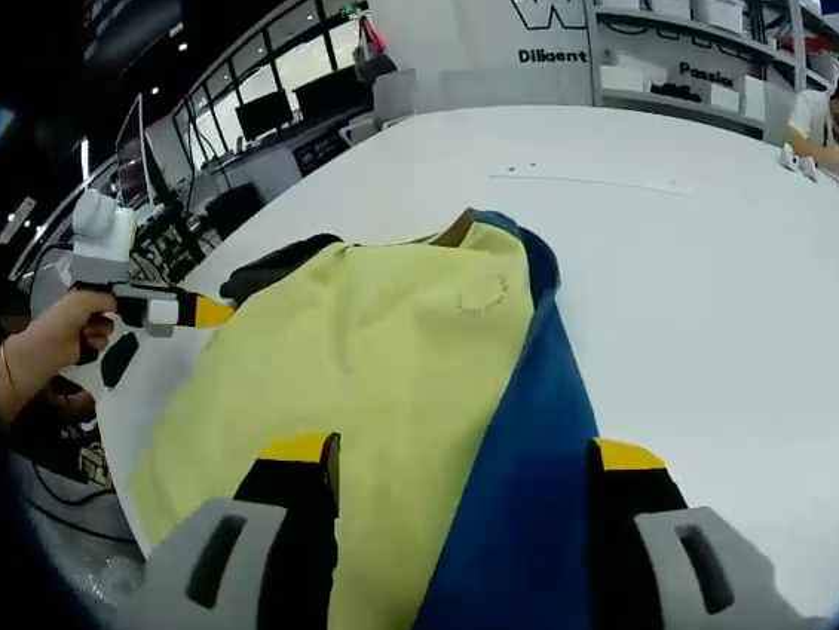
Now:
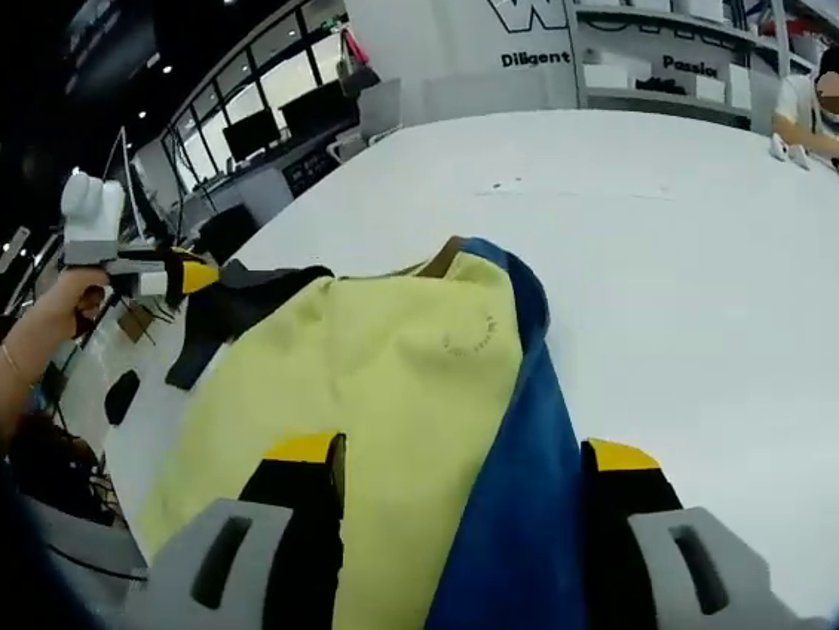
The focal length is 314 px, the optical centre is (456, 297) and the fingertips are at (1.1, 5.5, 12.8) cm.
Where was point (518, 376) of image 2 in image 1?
[529, 332]
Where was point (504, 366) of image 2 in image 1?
[515, 324]
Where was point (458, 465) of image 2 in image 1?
[467, 419]
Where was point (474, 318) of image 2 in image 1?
[487, 282]
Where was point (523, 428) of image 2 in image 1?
[533, 381]
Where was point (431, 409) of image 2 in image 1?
[441, 367]
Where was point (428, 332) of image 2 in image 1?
[441, 294]
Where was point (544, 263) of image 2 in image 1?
[557, 240]
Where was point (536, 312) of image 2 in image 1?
[548, 277]
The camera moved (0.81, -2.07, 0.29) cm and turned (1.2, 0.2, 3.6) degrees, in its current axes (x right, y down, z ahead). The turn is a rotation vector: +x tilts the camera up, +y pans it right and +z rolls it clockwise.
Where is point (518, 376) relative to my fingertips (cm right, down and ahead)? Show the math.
Same point in image 1: (529, 332)
Lens distortion: small
Without the rotation = (529, 332) rotated by (-1.2, -0.2, -3.6) degrees = (530, 334)
Shift in y = 334 − 376 = -42 px
Pixels from centre = 334 − 297 = 37 px
Depth = (focal length × move down − pixels from centre × move ahead) ÷ shift = (314 × (-2.07) − 37 × 0.29) ÷ (-42) = (-649.98 − 10.73) ÷ (-42) = -660.71 ÷ (-42) = 15.7 cm
Right of the camera ≈ 3.3 cm
Down from the camera ≈ 4.1 cm
From the fingertips = (right, down, depth) − fingertips = (3.3, 4.1, 15.7) − (1.1, 5.5, 12.8) = (2.2, -1.4, 2.9) cm
Would closing now pinch that exact spot? no
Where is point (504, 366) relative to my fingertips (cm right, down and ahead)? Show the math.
Same point in image 1: (515, 324)
Lens distortion: small
Without the rotation = (515, 324) rotated by (-1.2, -0.2, -3.6) degrees = (516, 327)
Shift in y = 327 − 366 = -39 px
Pixels from centre = 327 − 297 = 30 px
Depth = (focal length × move down − pixels from centre × move ahead) ÷ shift = (314 × (-2.07) − 30 × 0.29) ÷ (-39) = (-649.98 − 8.7) ÷ (-39) = -658.68 ÷ (-39) = 16.9 cm
Right of the camera = (x − centre x) × depth ÷ focal length = (504 − 456) × 16.9 ÷ 314 = 2.6 cm
Down from the camera = (y − centre y) × depth ÷ focal length = (366 − 297) × 16.9 ÷ 314 = 3.7 cm
From the fingertips = (right, down, depth) − fingertips = (2.6, 3.7, 16.9) − (1.1, 5.5, 12.8) = (1.5, -1.8, 4.1) cm
Would closing now pinch that exact spot? no
